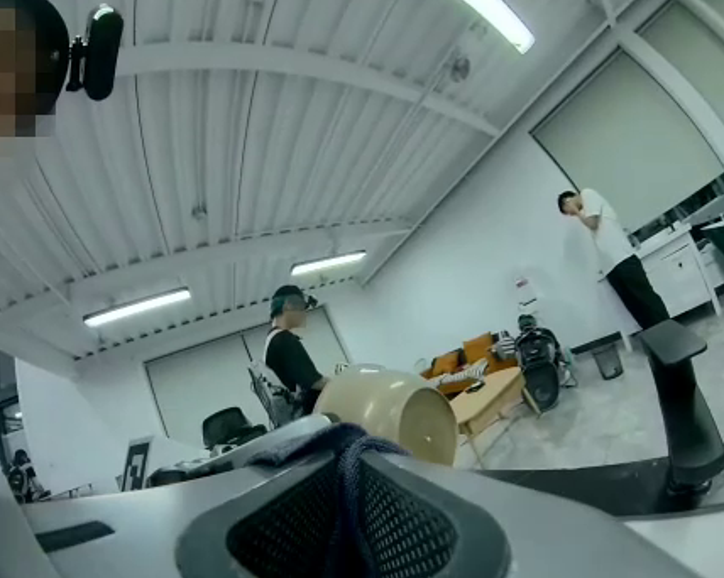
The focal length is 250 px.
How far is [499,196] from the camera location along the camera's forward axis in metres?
3.117

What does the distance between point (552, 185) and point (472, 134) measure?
44.08 inches

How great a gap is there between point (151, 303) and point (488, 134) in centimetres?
430.9

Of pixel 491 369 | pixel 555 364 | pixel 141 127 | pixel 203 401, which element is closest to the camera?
pixel 141 127

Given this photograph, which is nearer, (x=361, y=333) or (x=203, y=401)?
(x=203, y=401)

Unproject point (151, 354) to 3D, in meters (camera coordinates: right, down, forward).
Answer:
(-3.407, 0.955, 3.291)

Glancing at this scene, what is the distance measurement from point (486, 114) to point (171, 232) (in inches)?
142.13

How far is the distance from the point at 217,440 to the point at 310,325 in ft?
11.086

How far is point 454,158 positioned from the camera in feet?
10.570

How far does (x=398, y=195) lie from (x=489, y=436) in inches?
122.15

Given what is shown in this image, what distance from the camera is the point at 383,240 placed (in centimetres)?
457.0

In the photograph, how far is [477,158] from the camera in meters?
3.030

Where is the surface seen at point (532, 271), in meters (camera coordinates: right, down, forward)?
(2.110, -0.270, 2.913)

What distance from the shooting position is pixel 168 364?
11.306 ft

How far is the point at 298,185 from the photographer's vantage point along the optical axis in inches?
97.85

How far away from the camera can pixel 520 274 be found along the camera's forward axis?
3040 mm

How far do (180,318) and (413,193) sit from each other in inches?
158.42

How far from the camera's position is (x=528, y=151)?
273.1cm

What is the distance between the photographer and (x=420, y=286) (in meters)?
4.342

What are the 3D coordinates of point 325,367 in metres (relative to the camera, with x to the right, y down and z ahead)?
(-0.654, 1.413, 4.420)

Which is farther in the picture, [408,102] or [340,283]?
[340,283]

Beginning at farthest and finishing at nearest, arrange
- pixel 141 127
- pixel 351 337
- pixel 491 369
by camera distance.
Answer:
pixel 351 337 → pixel 491 369 → pixel 141 127

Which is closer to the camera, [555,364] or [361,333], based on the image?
[555,364]
